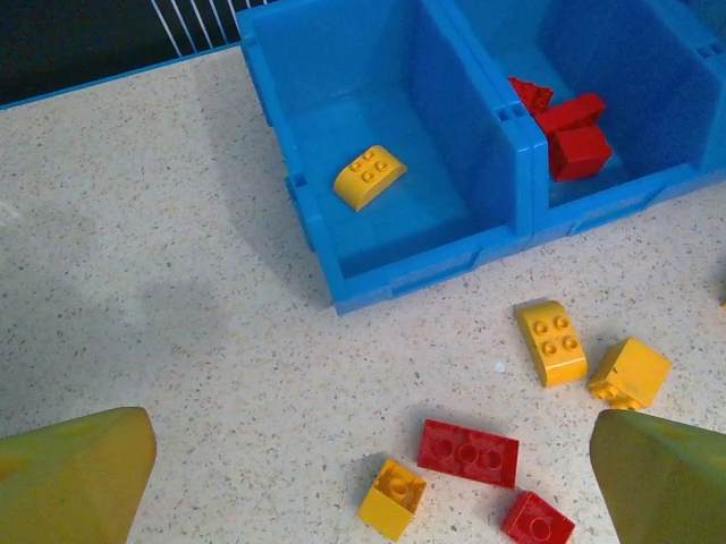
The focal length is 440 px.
[request] If the photo were rotated 180 degrees, which side of the small yellow lego at x=377, y=169 would the yellow block at x=546, y=325 be on, left or right?
[reply] Left
[request] If the image were rotated by four quarter turns, would the yellow block at x=546, y=325 sit on the right or left?
[reply] Right
[request] Are both of these false from the camera's view: 'the red lego at x=478, y=456 is left of the gripper' and 'the gripper is right of the red lego at x=478, y=456'?
[reply] Yes
